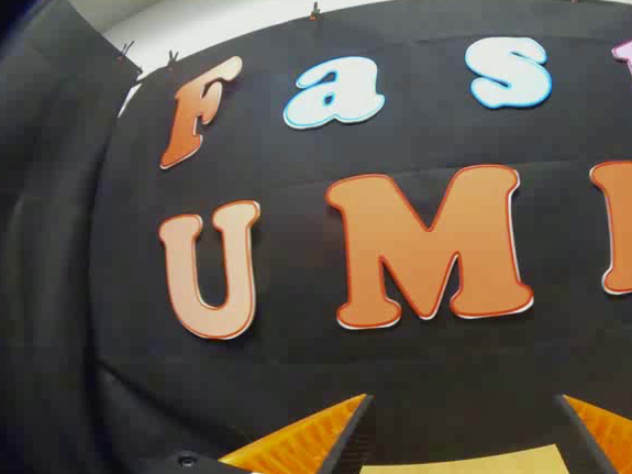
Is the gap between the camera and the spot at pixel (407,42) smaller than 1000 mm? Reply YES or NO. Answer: YES
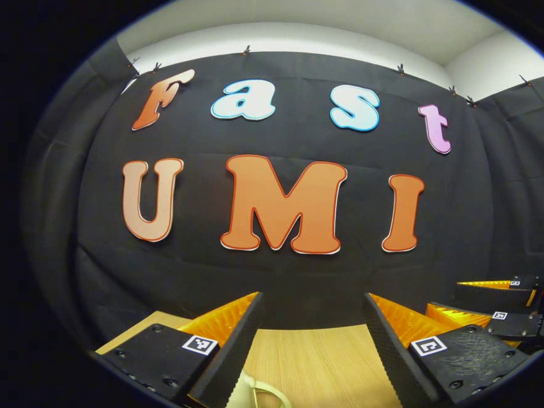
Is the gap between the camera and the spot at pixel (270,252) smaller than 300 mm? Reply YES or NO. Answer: NO
